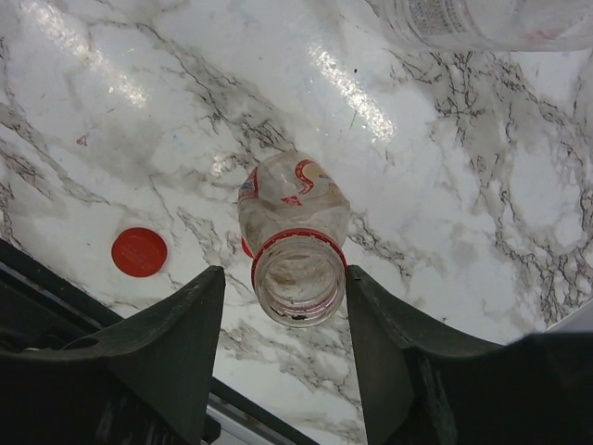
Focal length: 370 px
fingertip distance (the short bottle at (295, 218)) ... 3 cm.
